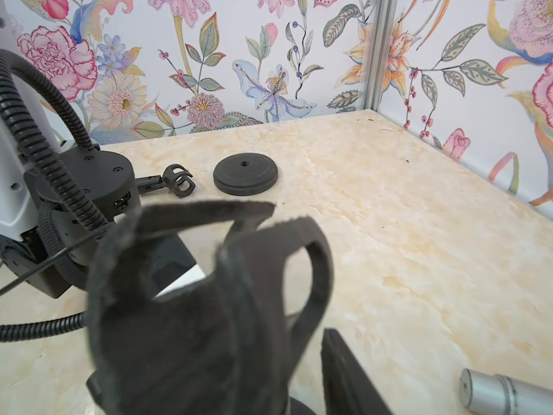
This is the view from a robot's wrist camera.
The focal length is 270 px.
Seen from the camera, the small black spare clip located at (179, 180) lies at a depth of 45 cm.
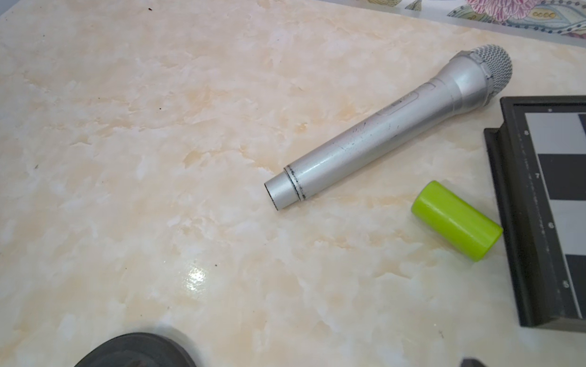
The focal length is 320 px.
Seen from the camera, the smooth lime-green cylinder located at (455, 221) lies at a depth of 23 cm.
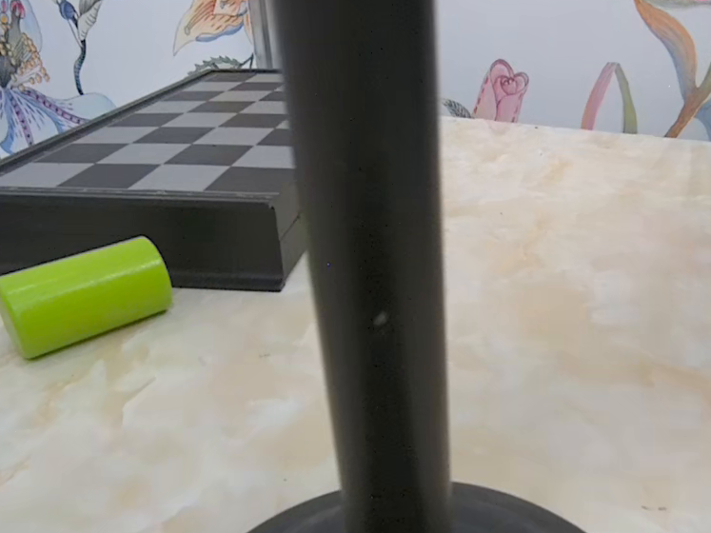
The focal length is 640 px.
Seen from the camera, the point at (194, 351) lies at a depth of 25 cm.
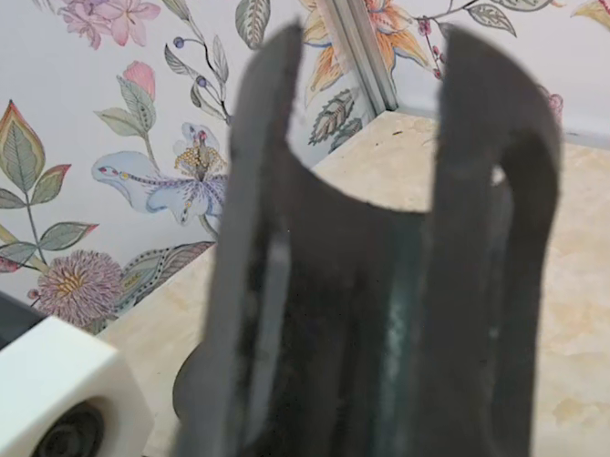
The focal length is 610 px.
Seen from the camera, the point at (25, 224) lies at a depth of 70 cm.
